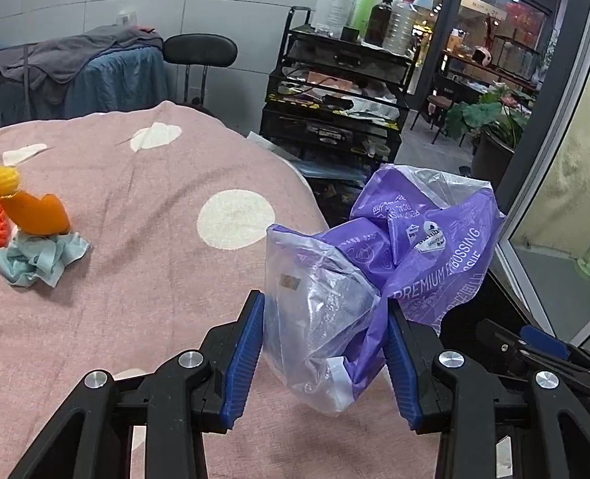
Which is the far one, the orange peel @ (38, 213) or pixel (379, 33)? Ranking the orange peel @ (38, 213) and pixel (379, 33) by depth, the farther comes out as pixel (379, 33).
Does the black stool @ (201, 55) lie beyond 200 cm of the camera? Write 1 for yes and 0 for no. 0
Okay, pixel (529, 132) versus the pink spotted bed cover @ (116, 294): which one's closer to the camera? When pixel (529, 132) and the pink spotted bed cover @ (116, 294) are compared by distance to the camera, the closer is the pink spotted bed cover @ (116, 294).
